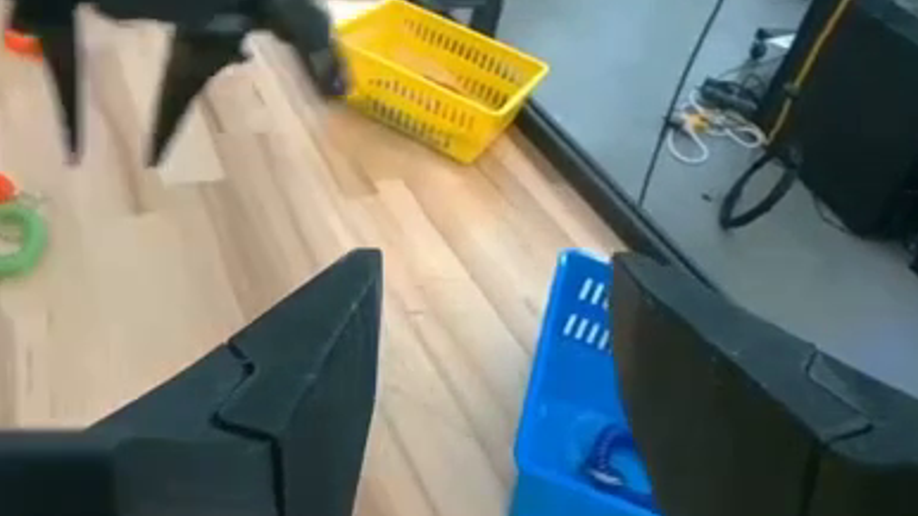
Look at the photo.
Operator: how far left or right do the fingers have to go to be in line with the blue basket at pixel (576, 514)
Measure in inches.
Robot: That's 1.9 inches to the right.
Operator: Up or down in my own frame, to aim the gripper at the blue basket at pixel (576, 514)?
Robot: It's down.
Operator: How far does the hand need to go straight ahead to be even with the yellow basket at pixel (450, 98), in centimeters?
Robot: 43.4 centimeters along the approach axis.
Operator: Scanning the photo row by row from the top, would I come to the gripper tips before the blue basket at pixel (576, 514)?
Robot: Yes.
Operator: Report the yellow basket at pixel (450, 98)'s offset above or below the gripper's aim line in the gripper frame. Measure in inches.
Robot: It's 4.2 inches down in the gripper's frame.
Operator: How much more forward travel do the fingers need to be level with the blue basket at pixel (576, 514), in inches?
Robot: 6.0 inches.
